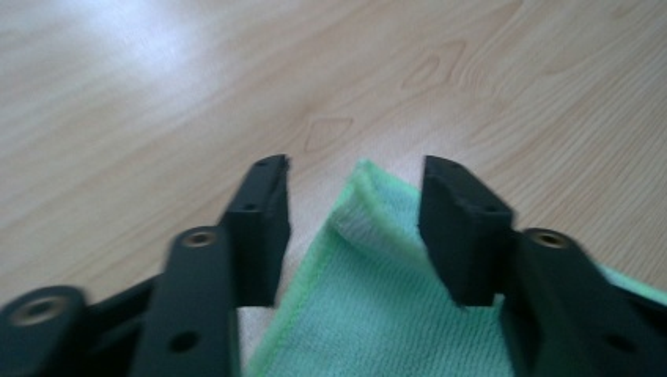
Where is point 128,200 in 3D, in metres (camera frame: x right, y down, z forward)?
(-0.089, 0.005, 0.147)

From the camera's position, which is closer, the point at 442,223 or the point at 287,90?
the point at 442,223

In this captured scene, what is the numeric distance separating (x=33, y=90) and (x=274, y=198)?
173 mm

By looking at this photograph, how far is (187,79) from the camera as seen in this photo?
18.4 cm

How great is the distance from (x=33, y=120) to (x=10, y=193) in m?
0.041

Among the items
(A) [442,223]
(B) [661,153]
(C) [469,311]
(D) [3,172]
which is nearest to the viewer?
(A) [442,223]

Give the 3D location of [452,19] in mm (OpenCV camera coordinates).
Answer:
(78, -111, 223)

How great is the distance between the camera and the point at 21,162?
0.503 feet

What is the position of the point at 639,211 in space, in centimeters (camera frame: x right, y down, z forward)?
(14.5, 1.1, 16.0)

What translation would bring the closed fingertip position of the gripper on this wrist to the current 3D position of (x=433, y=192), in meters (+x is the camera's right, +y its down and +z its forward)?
(0.018, -0.001, -0.014)

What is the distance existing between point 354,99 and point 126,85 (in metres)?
0.121

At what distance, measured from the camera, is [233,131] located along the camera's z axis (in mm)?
169

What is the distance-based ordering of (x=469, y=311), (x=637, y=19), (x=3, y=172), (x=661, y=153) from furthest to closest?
1. (x=637, y=19)
2. (x=661, y=153)
3. (x=3, y=172)
4. (x=469, y=311)

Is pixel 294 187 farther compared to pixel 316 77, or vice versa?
pixel 316 77

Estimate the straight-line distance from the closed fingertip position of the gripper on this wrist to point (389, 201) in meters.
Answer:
0.044

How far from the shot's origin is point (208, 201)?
0.490 feet

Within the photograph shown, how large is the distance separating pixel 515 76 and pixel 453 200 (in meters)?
0.155

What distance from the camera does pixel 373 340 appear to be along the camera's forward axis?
0.411 ft

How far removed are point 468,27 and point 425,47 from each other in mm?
38

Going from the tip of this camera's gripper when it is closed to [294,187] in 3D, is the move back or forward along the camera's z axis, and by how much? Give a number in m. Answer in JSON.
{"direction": "forward", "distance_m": 0.044}

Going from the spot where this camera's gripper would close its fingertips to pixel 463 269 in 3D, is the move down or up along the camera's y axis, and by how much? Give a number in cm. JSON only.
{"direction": "down", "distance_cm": 1.7}

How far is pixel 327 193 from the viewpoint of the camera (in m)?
0.155

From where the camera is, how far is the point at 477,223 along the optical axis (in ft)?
0.248

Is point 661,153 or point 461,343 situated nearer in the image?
point 461,343

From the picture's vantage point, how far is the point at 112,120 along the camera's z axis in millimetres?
167

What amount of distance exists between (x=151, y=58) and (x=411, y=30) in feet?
0.510

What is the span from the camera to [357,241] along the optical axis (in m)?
0.143
